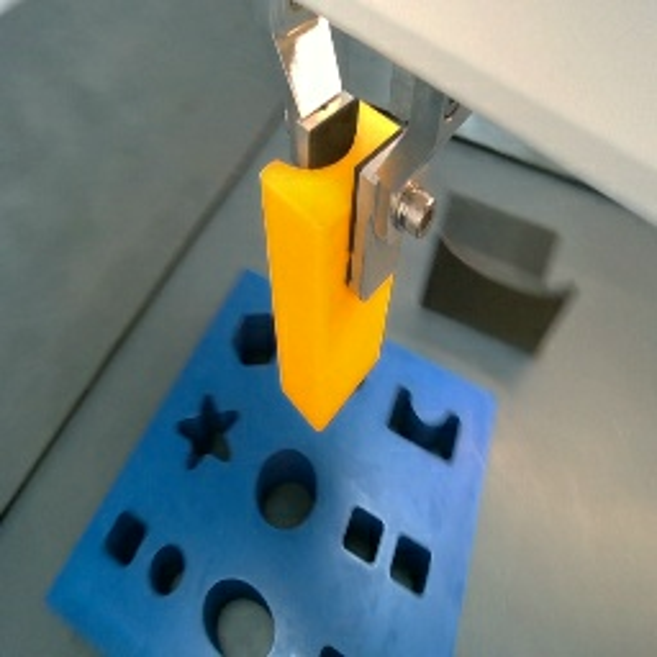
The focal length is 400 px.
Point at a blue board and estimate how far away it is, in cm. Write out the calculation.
Pixel: (378, 565)
Endpoints: (141, 444), (460, 604)
Size in pixels = √((460 - 141)² + (604 - 444)²) = 357 px
Actual size ≈ 22.5 cm
Depth = focal length × actual size / size in pixels = 400 × 22.5 / 357 = 25.2 cm
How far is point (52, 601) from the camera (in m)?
0.237
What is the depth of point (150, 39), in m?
0.408
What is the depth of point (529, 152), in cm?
51.4
